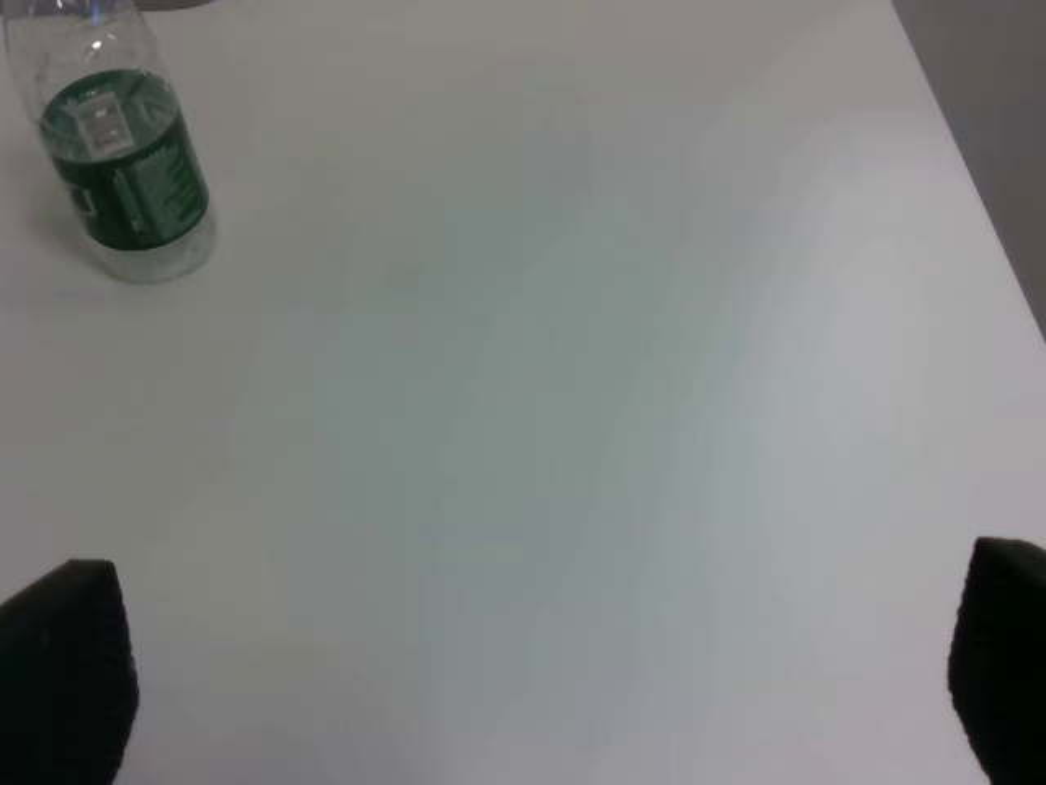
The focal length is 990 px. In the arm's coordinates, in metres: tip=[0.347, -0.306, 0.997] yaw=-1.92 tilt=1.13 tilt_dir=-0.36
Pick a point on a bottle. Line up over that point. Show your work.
Bottle: pixel (123, 164)
Spot straight below the gripper: below the picture
Gap right in the picture ≈ -0.144 m
Gap up in the picture ≈ 0.266 m
Picture right, in the arm's axes = (cos(yaw), sin(yaw)) = (cos(-1.92), sin(-1.92)) = (-0.342, -0.940)
Picture up, in the arm's axes = (-sin(yaw), cos(yaw)) = (0.940, -0.342)
Move = gap right · picture right + gap up · picture up = -0.144 · (-0.342, -0.940) + 0.266 · (0.940, -0.342) = (0.299, 0.044) m
Target = tip + move = (0.347, -0.306) + (0.299, 0.044) = (0.646, -0.262) m
Distance to move = √(0.299² + 0.044²) = 0.302 m
Lined up before the move (within 0.02 m)? 0.302 ≥ 0.02, so no
